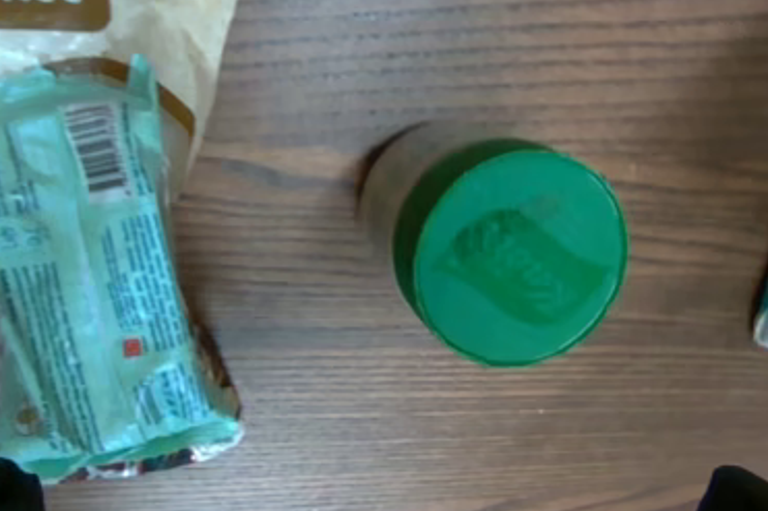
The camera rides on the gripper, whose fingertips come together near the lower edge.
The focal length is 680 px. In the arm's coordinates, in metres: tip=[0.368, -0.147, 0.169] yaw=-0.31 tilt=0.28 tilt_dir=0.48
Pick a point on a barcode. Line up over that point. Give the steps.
Barcode: pixel (90, 118)
Going straight down, the gripper lands at: (264, 234)
Error right in the picture ≈ -0.052 m
Error up in the picture ≈ 0.046 m
Picture right, in the arm's axes = (cos(yaw), sin(yaw)) = (cos(-0.31), sin(-0.31)) = (0.952, -0.305)
Picture up, in the arm's axes = (-sin(yaw), cos(yaw)) = (0.305, 0.952)
Move = error right * picture right + error up * picture up = -0.052 * (0.952, -0.305) + 0.046 * (0.305, 0.952) = (-0.035, 0.060) m
Target = tip + move = (0.368, -0.147) + (-0.035, 0.060) = (0.333, -0.087) m
Distance to move = sqrt((-0.035)^2 + 0.060^2) = 0.069 m
Already lined up (within 0.02 m)? 0.069 >= 0.02, so no
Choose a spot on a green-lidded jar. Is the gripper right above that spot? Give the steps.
Green-lidded jar: pixel (493, 220)
Going straight down, the gripper lands at: (264, 234)
Error right in the picture ≈ 0.057 m
Error up in the picture ≈ 0.021 m
Picture right, in the arm's axes = (cos(yaw), sin(yaw)) = (cos(-0.31), sin(-0.31)) = (0.952, -0.305)
Picture up, in the arm's axes = (-sin(yaw), cos(yaw)) = (0.305, 0.952)
Move = error right * picture right + error up * picture up = 0.057 * (0.952, -0.305) + 0.021 * (0.305, 0.952) = (0.061, 0.003) m
Target = tip + move = (0.368, -0.147) + (0.061, 0.003) = (0.429, -0.144) m
Distance to move = sqrt(0.061^2 + 0.003^2) = 0.061 m
Lined up (within 0.02 m)? 0.061 >= 0.02, so no
